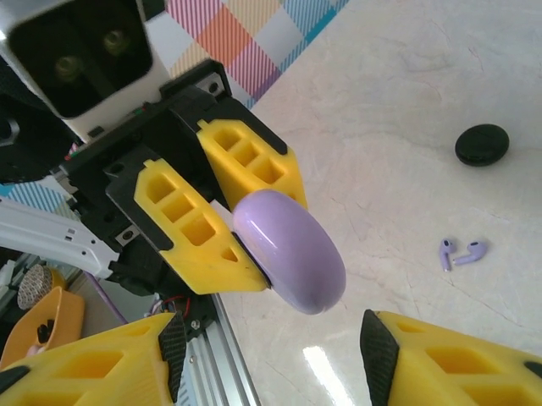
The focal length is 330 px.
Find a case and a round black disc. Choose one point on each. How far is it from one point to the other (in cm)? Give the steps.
Case: at (292, 249), depth ≈ 10.4 cm
Round black disc: at (481, 144), depth ≈ 34.8 cm
Difference across the image ≈ 23.2 cm
Depth difference = 34.8 - 10.4 = 24.4 cm
Straight-line distance = √(difference across the image² + depth difference²) = √(23.2² + 24.4²) = 33.7 cm
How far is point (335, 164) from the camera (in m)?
0.490
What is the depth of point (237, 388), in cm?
41.8
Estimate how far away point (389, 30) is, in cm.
55.0
